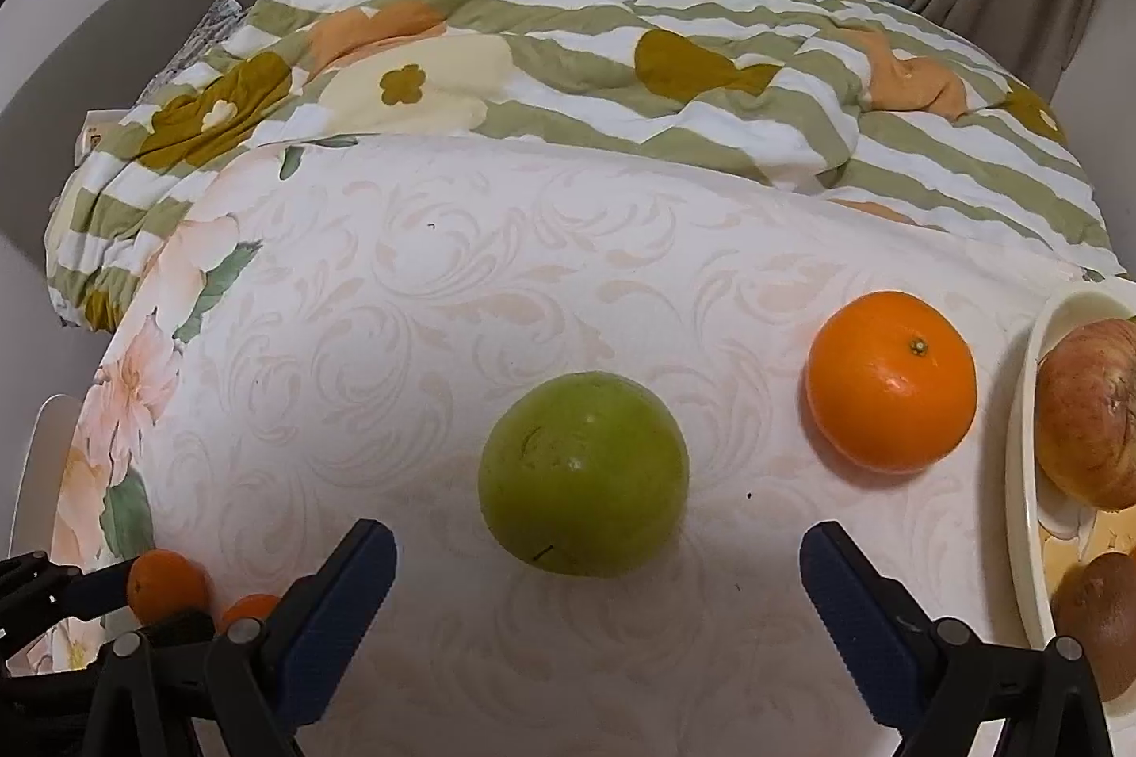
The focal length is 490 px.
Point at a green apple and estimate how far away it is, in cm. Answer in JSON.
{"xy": [587, 465], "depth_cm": 10.5}
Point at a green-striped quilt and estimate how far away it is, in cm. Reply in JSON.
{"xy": [622, 36], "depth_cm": 49.0}
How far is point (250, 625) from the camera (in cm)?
6.3
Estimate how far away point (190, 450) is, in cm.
16.4
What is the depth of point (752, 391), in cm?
16.1
